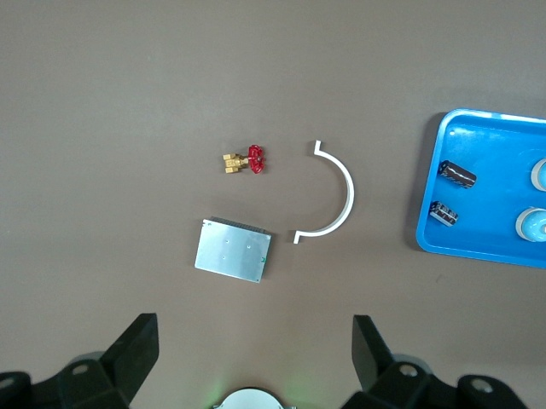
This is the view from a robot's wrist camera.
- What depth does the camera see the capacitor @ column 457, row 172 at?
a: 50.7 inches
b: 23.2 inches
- b: 23.2 inches
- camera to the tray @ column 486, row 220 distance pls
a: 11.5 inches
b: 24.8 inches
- b: 24.8 inches
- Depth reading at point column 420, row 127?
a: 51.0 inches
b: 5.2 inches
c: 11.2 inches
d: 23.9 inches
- d: 23.9 inches
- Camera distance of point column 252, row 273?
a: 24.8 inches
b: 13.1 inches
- a: 24.8 inches
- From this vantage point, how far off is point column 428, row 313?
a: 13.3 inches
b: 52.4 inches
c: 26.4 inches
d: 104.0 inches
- c: 26.4 inches
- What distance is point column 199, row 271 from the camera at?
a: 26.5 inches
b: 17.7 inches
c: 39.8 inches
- a: 26.5 inches
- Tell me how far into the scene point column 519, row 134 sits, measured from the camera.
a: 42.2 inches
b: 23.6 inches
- b: 23.6 inches
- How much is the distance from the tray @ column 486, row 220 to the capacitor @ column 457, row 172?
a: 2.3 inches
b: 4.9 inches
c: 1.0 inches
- b: 4.9 inches
